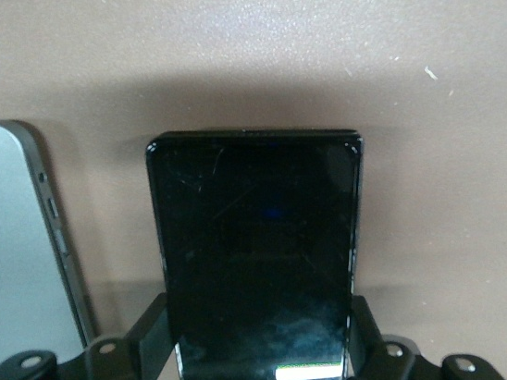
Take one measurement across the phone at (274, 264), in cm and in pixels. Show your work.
Actual size ≈ 6.6 cm
Endpoints: (163, 264), (353, 264)
Size in pixels = 353 - 163 = 190 px
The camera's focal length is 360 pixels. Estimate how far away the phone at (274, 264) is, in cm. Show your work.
Distance = focal length × actual size / size in pixels = 360 × 6.6 / 190 = 12.5 cm
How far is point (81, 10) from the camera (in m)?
0.12
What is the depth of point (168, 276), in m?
0.12
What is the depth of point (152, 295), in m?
0.15
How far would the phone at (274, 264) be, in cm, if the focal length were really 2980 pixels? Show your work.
Distance = focal length × actual size / size in pixels = 2980 × 6.6 / 190 = 103.5 cm
